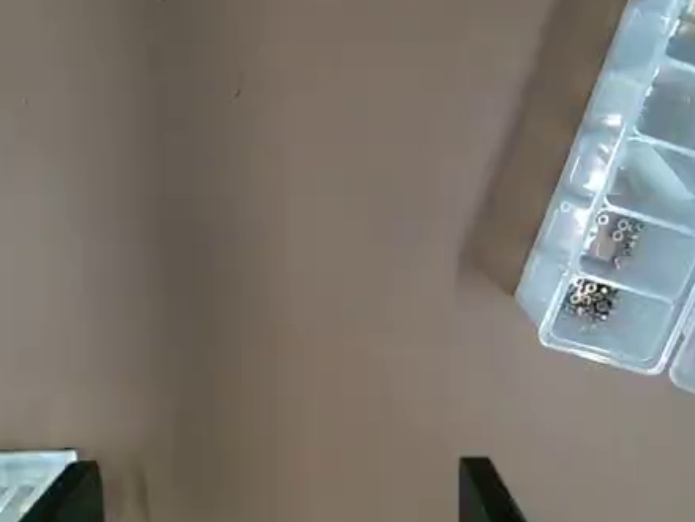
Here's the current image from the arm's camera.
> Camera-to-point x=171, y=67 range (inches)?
20.8 in
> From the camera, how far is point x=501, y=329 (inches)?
23.8 in
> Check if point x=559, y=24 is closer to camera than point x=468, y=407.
Yes
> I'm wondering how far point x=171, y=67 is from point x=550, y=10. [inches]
13.1 in
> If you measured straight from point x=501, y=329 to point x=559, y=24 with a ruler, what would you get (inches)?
11.2 in
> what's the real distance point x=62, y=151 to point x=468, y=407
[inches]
18.2 in
